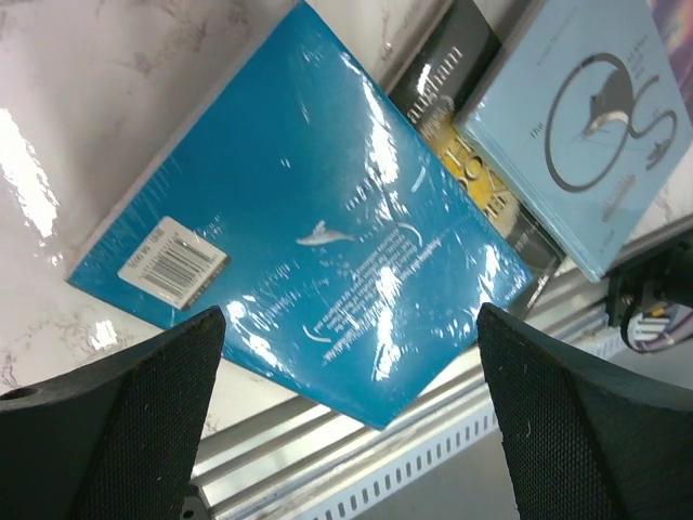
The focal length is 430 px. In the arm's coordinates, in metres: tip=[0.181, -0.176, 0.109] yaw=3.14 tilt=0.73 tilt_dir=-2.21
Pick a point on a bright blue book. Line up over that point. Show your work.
Bright blue book: pixel (301, 211)
Spot straight below the gripper: (284, 262)
Offset right in the picture ≈ 0.008 m
Offset up in the picture ≈ 0.025 m
Picture right, in the arm's axes = (cos(yaw), sin(yaw)) = (cos(3.14), sin(3.14)) = (-1.000, 0.002)
Picture up, in the arm's axes = (-sin(yaw), cos(yaw)) = (-0.002, -1.000)
Move = offset right × picture right + offset up × picture up = 0.008 × (-1.000, 0.002) + 0.025 × (-0.002, -1.000) = (-0.008, -0.025) m
Target = tip + move = (0.181, -0.176) + (-0.008, -0.025) = (0.173, -0.201) m
Length of the move = √((-0.008)² + (-0.025)²) = 0.026 m
Lined up before moving (within 0.02 m)? 0.026 ≥ 0.02, so no
